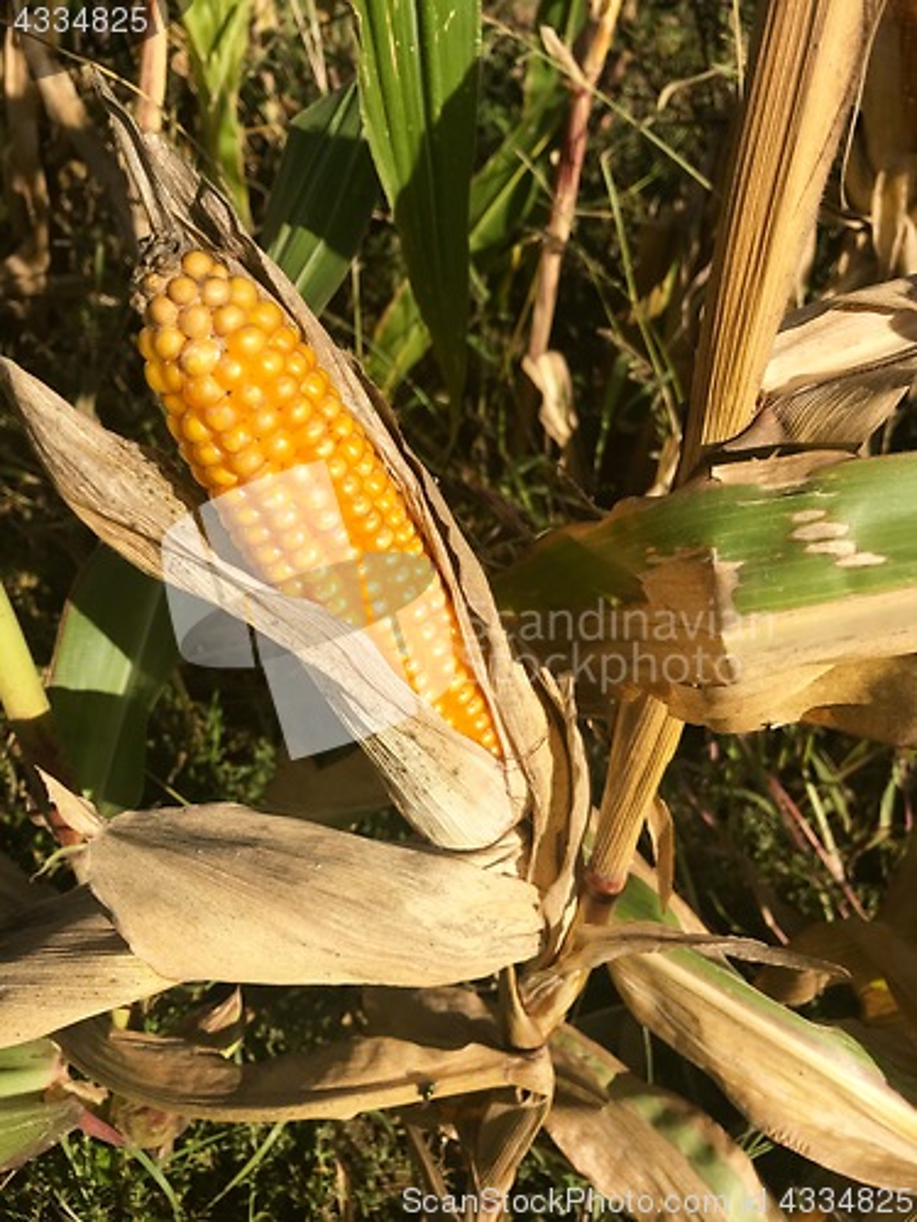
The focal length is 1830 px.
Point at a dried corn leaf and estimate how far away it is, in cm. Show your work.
Location: (294, 1074)
Edges: (69, 1059), (548, 1079)
Apparent size = √((548 - 69)² + (1079 - 1059)²) = 479 px
True size ≈ 14.3 cm
Distance = focal length · true size / apparent size = 1830 · 14.3 / 479 = 54.6 cm
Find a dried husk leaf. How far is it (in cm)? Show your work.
Location: (377, 421)
Edges: (106, 98), (546, 773)
Apparent size = √((546 - 106)² + (773 - 98)²) = 806 px
True size ≈ 20.7 cm
Distance = focal length · true size / apparent size = 1830 · 20.7 / 806 = 47.0 cm
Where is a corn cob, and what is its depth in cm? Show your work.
Location: (326, 485)
Edges: (160, 274), (497, 753)
Apparent size = √((497 - 160)² + (753 - 274)²) = 586 px
True size ≈ 14.1 cm
Distance = focal length · true size / apparent size = 1830 · 14.1 / 586 = 44.0 cm
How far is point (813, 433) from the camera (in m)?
0.454
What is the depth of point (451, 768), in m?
0.483
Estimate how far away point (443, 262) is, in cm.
63.1
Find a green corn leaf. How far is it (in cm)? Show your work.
Location: (111, 675)
Edges: (103, 810), (118, 556)
Apparent size = √((118 - 103)² + (810 - 556)²) = 254 px
True size ≈ 8.9 cm
Distance = focal length · true size / apparent size = 1830 · 8.9 / 254 = 64.1 cm
